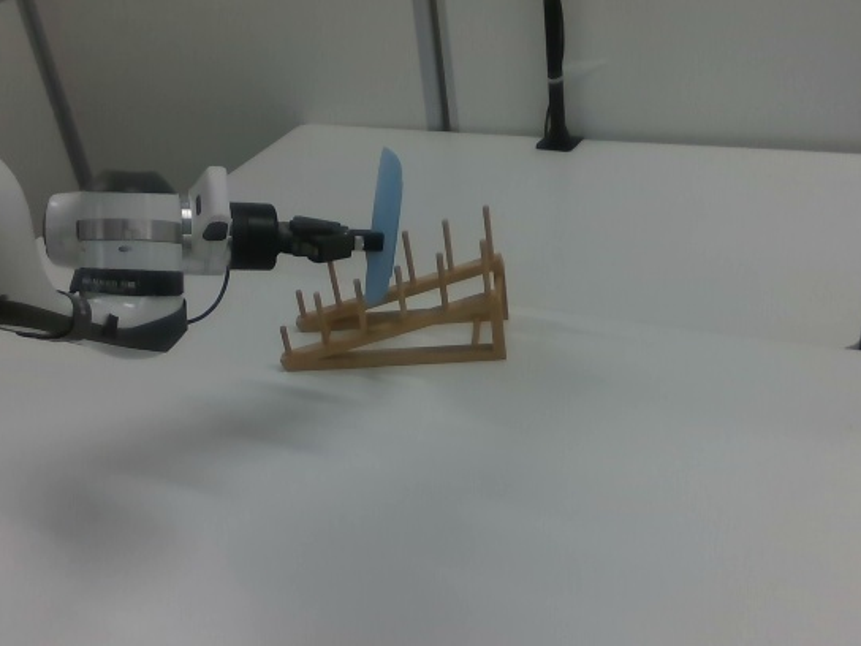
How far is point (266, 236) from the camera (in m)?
1.040
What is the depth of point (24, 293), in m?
0.762
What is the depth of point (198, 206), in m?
0.996
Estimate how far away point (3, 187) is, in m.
0.718
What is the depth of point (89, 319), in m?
0.844
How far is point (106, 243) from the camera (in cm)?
89.9
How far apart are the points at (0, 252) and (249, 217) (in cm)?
34.7
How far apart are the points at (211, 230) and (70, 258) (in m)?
0.147
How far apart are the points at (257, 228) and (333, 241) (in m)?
0.083
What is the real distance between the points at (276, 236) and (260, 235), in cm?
1.7
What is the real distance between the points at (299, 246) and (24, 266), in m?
0.349
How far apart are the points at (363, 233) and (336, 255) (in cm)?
5.7
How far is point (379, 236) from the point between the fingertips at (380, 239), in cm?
1.5
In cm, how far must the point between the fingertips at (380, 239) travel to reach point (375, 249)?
1.5
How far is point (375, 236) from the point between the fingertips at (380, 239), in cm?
1.7
